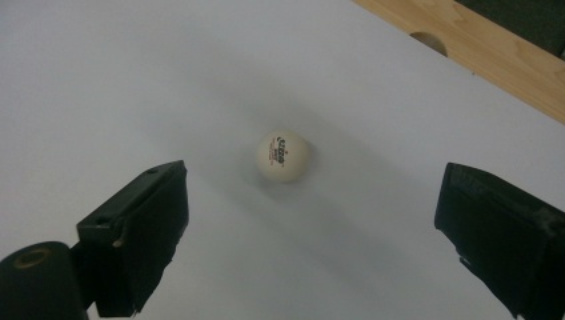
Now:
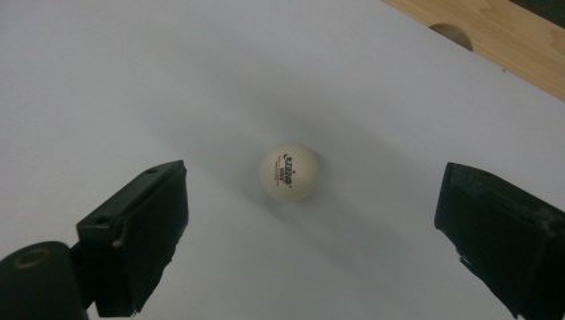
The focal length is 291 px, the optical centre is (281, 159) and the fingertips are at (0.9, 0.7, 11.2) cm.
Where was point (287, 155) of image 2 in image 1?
[280, 138]
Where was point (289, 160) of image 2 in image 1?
[283, 142]
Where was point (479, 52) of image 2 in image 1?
[452, 58]
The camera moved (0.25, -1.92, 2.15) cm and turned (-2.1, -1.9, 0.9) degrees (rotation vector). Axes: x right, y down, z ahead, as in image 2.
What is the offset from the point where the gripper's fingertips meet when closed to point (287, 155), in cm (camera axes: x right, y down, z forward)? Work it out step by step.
In image 1: (280, 138)
Lens distortion: small
With the camera's turn undone = (280, 138) rotated by (2.1, 1.9, -0.9) degrees = (289, 127)
Shift in y = 127 - 155 = -28 px
Pixels from centre = 127 - 159 = -32 px
Depth = (focal length · move down - pixels from centre · move ahead) / shift = (291 · (-1.92) - (-32) · 2.15) / (-28) = (-558.72 - (-68.8)) / (-28) = -489.92 / (-28) = 17.5 cm
Right of the camera = (x - centre x) · depth / focal length = (287 - 281) · 17.5 / 291 = 0.4 cm
Down from the camera = (y - centre y) · depth / focal length = (155 - 159) · 17.5 / 291 = -0.2 cm
Offset = (right, down, depth) - fingertips = (0.4, -0.2, 17.5) - (0.9, 0.7, 11.2) = (-0.5, -0.9, 6.3) cm
Between the fingers? no
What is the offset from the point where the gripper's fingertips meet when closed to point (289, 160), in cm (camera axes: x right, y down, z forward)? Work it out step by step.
In image 1: (283, 142)
Lens distortion: small
With the camera's turn undone = (283, 142) rotated by (2.1, 1.9, -0.9) degrees = (292, 131)
Shift in y = 131 - 160 = -29 px
Pixels from centre = 131 - 159 = -28 px
Depth = (focal length · move down - pixels from centre · move ahead) / shift = (291 · (-1.92) - (-28) · 2.15) / (-29) = (-558.72 - (-60.2)) / (-29) = -498.52 / (-29) = 17.2 cm
Right of the camera = (x - centre x) · depth / focal length = (289 - 281) · 17.2 / 291 = 0.5 cm
Down from the camera = (y - centre y) · depth / focal length = (160 - 159) · 17.2 / 291 = 0.1 cm
Offset = (right, down, depth) - fingertips = (0.5, 0.1, 17.2) - (0.9, 0.7, 11.2) = (-0.4, -0.6, 6.0) cm
Between the fingers? no
